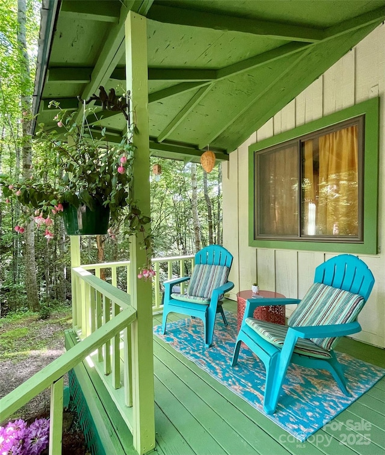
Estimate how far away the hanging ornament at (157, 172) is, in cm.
330.3
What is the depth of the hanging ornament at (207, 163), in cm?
352.9
